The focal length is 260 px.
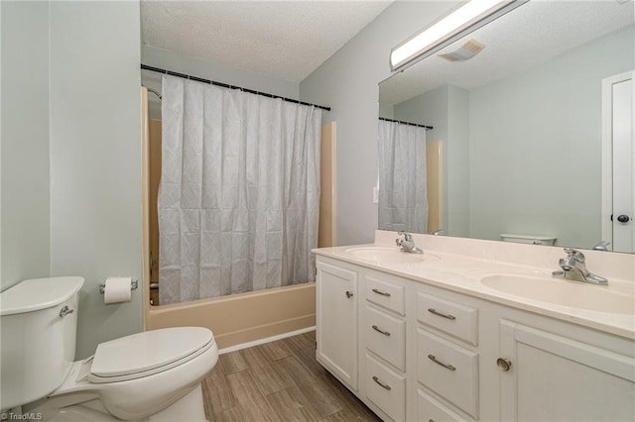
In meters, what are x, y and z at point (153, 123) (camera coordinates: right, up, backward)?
(-1.41, 0.76, -2.22)

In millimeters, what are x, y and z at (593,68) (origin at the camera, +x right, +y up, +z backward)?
(1080, 557, -1008)

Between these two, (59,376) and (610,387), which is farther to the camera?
(59,376)

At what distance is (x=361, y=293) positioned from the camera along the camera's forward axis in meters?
1.31

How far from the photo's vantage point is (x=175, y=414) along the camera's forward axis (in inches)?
44.1

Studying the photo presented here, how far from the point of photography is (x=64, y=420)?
3.31 ft

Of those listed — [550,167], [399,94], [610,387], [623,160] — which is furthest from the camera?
[399,94]

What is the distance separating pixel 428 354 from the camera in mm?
988

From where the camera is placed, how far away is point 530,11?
45.2 inches

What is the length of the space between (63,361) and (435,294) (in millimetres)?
1450

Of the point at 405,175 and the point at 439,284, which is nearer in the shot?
the point at 439,284

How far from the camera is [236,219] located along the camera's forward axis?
2166mm

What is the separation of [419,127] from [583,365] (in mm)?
1451

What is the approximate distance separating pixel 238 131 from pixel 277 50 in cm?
87

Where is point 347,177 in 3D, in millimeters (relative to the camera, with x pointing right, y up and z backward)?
(268, 294, -2283)

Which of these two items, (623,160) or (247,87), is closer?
(623,160)

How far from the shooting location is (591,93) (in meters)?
1.01

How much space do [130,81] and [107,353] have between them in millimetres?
1381

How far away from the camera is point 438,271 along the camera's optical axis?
1.07 m

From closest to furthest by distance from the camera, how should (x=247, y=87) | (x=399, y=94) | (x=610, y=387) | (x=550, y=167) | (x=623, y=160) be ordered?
(x=610, y=387)
(x=623, y=160)
(x=550, y=167)
(x=399, y=94)
(x=247, y=87)

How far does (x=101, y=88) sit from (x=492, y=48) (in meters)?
2.06

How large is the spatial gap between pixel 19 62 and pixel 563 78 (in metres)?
2.27

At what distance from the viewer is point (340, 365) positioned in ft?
4.74
